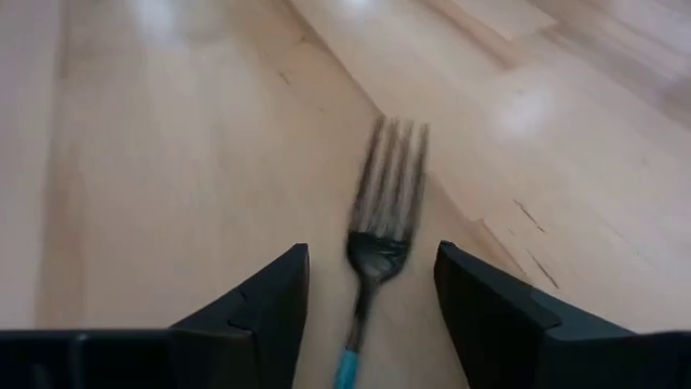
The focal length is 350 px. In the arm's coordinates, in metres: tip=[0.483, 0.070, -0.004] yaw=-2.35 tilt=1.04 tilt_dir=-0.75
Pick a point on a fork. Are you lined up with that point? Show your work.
Fork: pixel (380, 205)
Going straight down, the gripper lands at: (377, 259)
Error right in the picture: about 0.002 m
Error up in the picture: about 0.022 m
Picture right, in the arm's axes = (cos(yaw), sin(yaw)) = (cos(-2.35), sin(-2.35)) = (-0.703, -0.711)
Picture up, in the arm's axes = (-sin(yaw), cos(yaw)) = (0.711, -0.703)
Move = error right * picture right + error up * picture up = 0.002 * (-0.703, -0.711) + 0.022 * (0.711, -0.703) = (0.014, -0.017) m
Goal = tip + move = (0.483, 0.070) + (0.014, -0.017) = (0.497, 0.053) m
Distance to move = sqrt(0.014^2 + (-0.017)^2) = 0.022 m
Lined up (within 0.02 m)? 0.022 >= 0.02, so no
